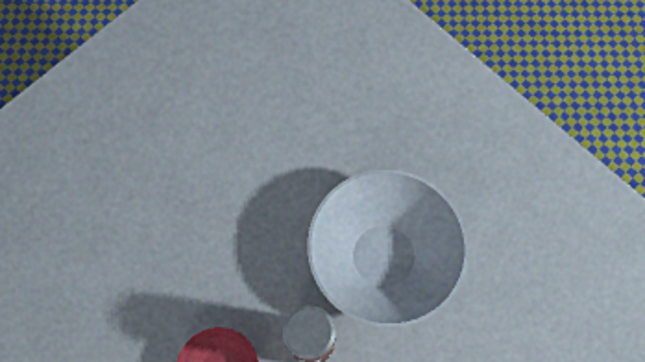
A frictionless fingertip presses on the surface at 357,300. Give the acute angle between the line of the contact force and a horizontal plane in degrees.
41
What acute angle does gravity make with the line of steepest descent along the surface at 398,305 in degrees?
42
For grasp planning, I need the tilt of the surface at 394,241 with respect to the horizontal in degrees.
1
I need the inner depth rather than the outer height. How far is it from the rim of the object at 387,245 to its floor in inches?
2.3
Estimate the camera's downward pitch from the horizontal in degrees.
72
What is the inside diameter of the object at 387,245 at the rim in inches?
6.9
